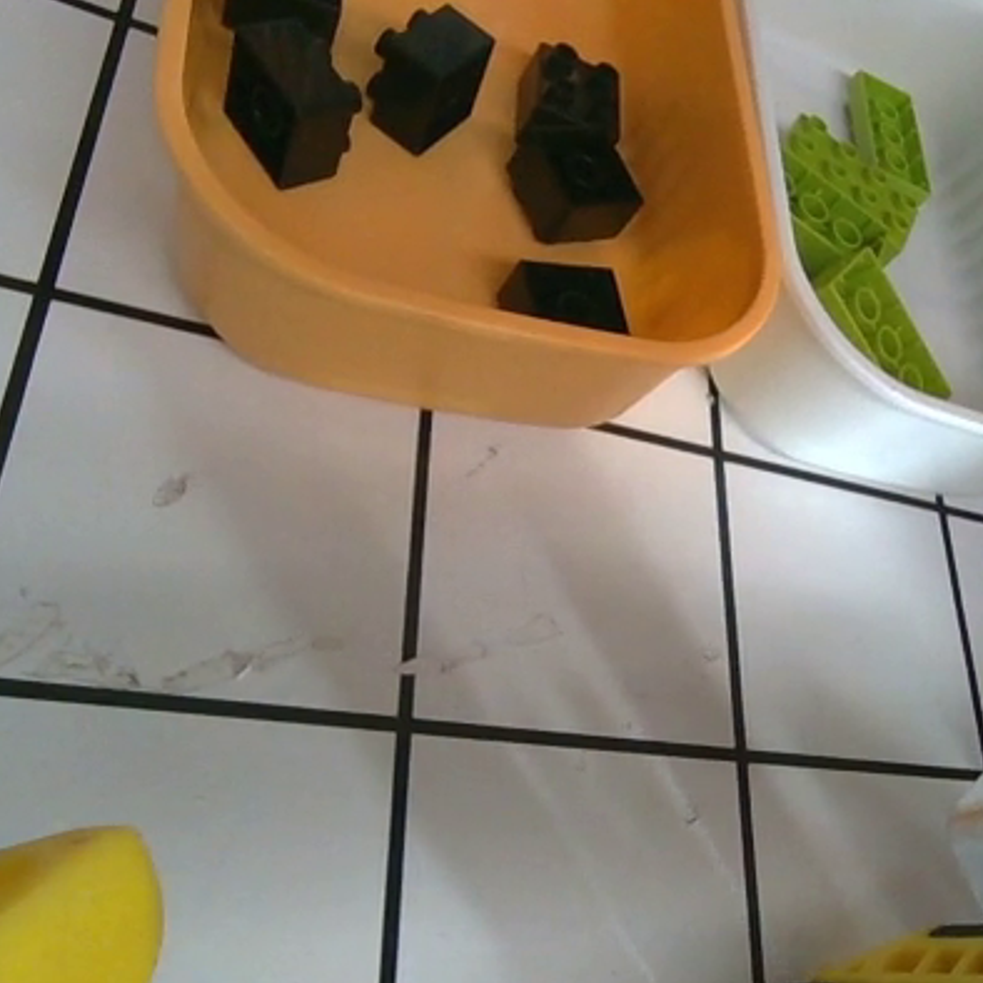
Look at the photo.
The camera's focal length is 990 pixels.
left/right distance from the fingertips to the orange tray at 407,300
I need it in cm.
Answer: Left 5.0 cm.
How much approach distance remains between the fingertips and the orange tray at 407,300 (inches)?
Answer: 5.7 in.
